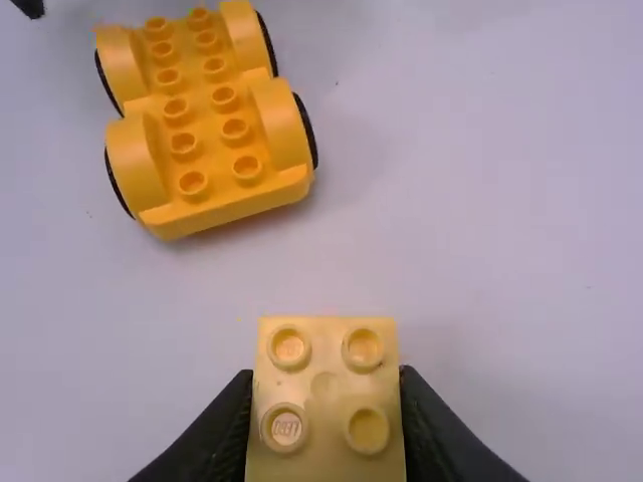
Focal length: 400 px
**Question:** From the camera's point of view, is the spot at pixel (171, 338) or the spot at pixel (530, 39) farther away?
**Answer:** spot at pixel (530, 39)

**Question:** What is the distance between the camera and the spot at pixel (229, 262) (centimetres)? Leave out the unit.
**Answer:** 12.7

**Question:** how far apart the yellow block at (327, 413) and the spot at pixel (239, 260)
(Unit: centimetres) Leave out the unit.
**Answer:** 6.1

